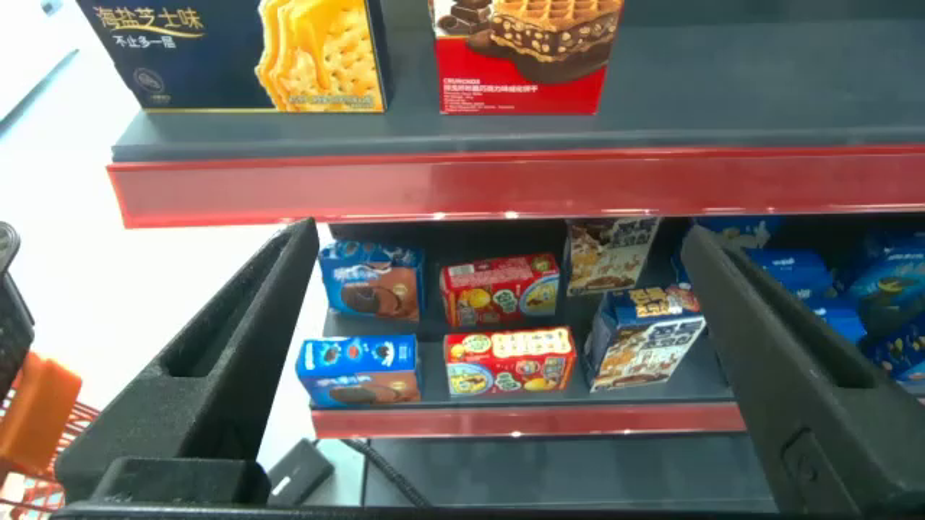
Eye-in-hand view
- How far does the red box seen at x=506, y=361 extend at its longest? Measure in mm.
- I'd guess 150 mm.
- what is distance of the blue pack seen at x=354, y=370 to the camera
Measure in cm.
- Its depth is about 54.3 cm.
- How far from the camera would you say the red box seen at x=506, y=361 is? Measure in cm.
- 55.0 cm, roughly.
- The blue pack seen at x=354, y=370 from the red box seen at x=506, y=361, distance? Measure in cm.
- ~17.6 cm
